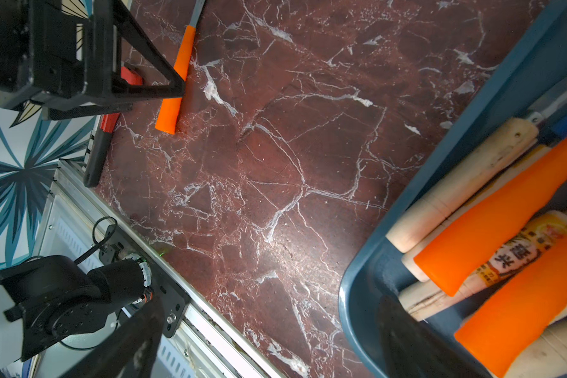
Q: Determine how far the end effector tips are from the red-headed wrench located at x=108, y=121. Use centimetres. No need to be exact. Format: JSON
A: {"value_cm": 41}
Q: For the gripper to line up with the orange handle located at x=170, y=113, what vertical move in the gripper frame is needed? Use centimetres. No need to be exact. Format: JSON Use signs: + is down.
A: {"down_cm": -4}
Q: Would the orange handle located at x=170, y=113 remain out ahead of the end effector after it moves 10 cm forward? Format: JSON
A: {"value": true}
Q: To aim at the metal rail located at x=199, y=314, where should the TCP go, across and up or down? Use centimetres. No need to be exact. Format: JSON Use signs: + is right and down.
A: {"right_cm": -10, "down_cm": 20}
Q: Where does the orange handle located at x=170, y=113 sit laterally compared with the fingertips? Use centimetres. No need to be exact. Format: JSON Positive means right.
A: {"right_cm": -14}
